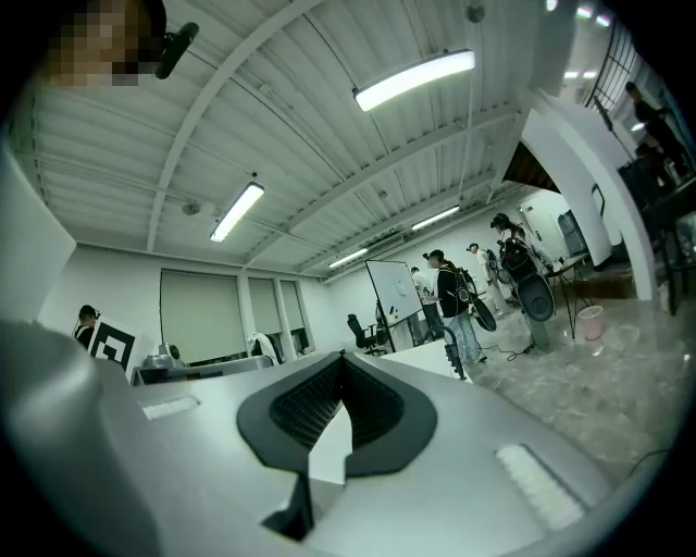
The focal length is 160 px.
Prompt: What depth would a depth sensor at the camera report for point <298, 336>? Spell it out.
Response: fourteen feet

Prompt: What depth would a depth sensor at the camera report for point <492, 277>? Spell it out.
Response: nine feet

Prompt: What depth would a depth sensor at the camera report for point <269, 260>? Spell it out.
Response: twelve feet

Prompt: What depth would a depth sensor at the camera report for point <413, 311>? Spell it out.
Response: eight feet

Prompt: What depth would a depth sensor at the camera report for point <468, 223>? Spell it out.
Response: twelve feet

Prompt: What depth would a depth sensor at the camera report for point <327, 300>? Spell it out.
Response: seventeen feet

